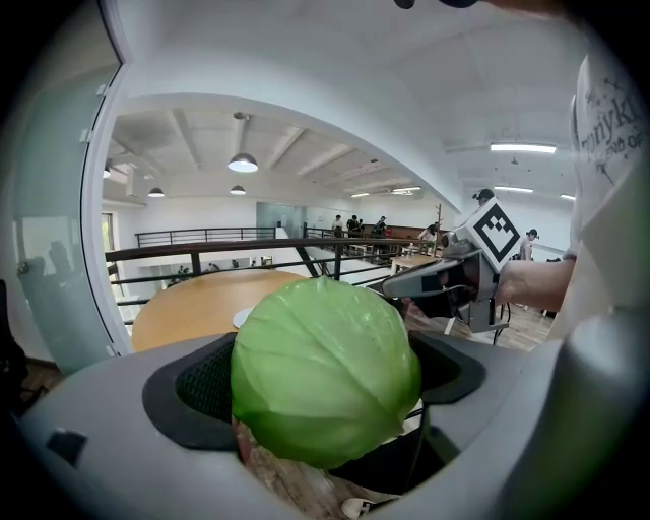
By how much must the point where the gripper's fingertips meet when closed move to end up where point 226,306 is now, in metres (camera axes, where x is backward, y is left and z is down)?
(-0.514, 0.458, 0.177)

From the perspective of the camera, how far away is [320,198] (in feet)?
25.422

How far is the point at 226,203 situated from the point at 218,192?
59.1 centimetres

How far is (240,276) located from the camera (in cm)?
100.0

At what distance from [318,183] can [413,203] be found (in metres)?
4.752

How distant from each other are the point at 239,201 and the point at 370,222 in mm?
6263

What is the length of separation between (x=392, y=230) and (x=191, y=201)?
878.6cm

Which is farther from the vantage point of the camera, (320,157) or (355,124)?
(320,157)

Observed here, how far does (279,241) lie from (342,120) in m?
1.463

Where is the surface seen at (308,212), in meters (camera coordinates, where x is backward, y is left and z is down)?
(-7.388, 0.779, -2.187)

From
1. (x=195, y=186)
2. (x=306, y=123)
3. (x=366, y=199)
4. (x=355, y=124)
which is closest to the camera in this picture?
(x=306, y=123)

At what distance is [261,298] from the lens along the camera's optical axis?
0.734 metres

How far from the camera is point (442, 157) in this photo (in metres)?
2.892

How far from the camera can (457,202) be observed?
151.41 inches

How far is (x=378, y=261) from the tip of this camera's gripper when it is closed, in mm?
4673

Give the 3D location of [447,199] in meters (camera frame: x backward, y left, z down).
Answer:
(-3.268, -3.271, -1.520)

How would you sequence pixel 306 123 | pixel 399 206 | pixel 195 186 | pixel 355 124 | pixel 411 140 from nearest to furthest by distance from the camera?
pixel 306 123 → pixel 355 124 → pixel 411 140 → pixel 195 186 → pixel 399 206

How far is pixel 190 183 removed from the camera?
4477 millimetres

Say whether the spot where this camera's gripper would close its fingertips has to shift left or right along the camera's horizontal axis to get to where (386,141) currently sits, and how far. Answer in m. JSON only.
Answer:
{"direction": "right", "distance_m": 0.855}

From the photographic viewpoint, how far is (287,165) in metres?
5.828

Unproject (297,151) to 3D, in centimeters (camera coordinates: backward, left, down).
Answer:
(-479.3, 95.8, -375.4)

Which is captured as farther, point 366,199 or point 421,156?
point 366,199

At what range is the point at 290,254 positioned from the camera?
17.120 feet

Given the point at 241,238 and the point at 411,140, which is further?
the point at 241,238

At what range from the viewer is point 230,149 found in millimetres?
3942

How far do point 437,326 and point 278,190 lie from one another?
7262 mm

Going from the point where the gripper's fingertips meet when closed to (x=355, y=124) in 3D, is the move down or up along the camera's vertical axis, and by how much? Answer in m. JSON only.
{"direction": "up", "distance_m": 1.586}
